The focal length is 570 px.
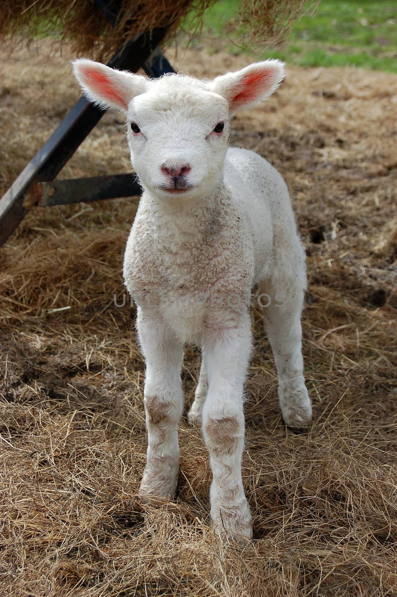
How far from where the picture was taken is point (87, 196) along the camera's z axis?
4.43 metres

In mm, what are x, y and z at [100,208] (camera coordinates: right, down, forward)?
(-988, -909, 5770)

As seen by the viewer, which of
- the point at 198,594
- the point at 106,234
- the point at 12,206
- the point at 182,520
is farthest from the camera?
the point at 106,234

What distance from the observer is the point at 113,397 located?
357 cm

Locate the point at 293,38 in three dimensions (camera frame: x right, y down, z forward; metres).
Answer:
(2.16, -5.92, 13.05)

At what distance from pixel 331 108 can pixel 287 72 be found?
2.25m

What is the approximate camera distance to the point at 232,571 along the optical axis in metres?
2.30

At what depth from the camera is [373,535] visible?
2537 millimetres

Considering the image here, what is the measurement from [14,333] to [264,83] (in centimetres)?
245

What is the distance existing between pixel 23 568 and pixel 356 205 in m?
4.86

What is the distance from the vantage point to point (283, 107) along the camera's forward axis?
8.88 m

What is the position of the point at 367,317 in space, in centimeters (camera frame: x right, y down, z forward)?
(131, 15, 443)

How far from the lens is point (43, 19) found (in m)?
4.47

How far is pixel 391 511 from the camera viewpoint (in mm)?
2668

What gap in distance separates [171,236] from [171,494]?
1.26 m

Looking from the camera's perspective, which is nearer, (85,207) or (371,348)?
(371,348)

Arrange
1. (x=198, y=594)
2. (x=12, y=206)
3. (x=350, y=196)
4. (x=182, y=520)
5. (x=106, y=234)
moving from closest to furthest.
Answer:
(x=198, y=594) < (x=182, y=520) < (x=12, y=206) < (x=106, y=234) < (x=350, y=196)

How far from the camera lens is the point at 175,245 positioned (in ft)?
8.18

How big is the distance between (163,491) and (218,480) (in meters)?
0.33

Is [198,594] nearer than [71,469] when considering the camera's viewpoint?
Yes

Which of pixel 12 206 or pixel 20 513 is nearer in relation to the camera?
pixel 20 513

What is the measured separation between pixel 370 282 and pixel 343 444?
208 centimetres

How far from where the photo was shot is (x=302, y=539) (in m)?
2.49
